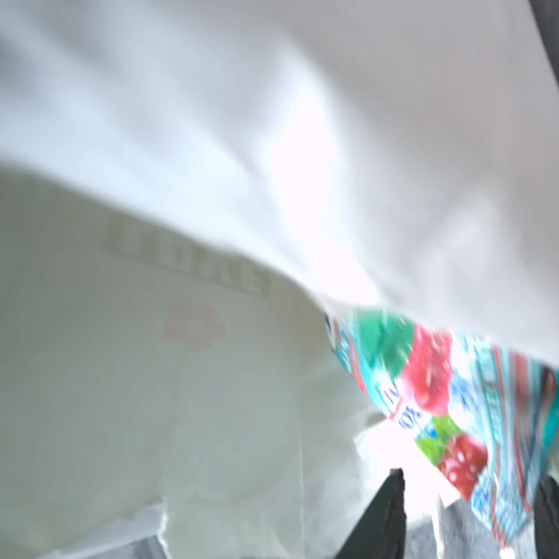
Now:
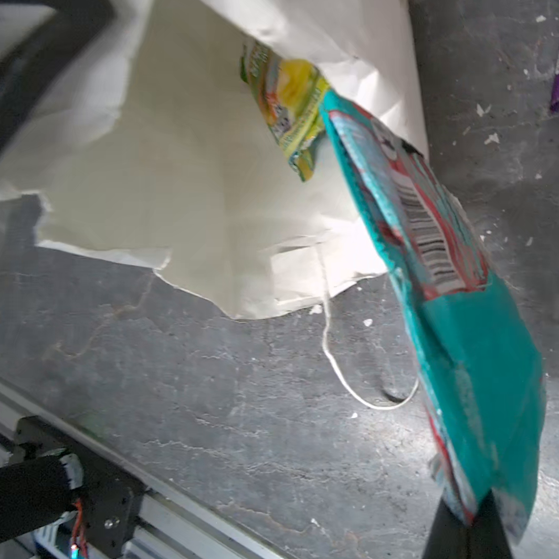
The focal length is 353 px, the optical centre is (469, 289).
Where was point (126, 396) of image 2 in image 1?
out of view
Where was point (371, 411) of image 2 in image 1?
out of view
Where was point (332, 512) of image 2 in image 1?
out of view
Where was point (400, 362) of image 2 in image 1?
out of view
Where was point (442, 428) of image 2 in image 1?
moved
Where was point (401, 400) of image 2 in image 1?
out of view
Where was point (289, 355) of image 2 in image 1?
out of view
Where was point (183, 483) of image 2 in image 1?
out of view
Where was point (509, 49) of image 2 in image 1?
out of view
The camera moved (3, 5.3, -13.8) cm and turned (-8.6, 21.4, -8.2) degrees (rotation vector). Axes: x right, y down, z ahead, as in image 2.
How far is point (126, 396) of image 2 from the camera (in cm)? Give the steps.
Match in image 1: out of view, so can't triangulate
Estimated depth ≈ 36.4 cm
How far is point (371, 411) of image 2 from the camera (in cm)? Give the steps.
Match in image 1: out of view, so can't triangulate
Estimated depth ≈ 28.5 cm
